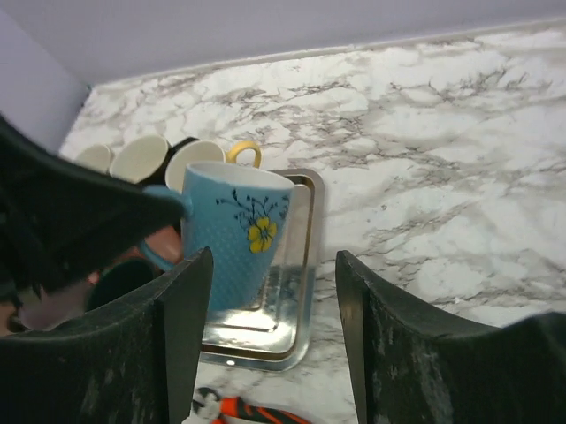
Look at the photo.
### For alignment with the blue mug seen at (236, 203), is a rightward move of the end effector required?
No.

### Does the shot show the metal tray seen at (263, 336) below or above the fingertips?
Below.

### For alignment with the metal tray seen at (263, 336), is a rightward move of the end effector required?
No.

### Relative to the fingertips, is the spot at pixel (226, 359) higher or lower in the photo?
Lower.

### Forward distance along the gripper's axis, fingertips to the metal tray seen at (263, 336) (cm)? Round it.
7 cm.

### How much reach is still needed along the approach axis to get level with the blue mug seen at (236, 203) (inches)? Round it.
3 in.

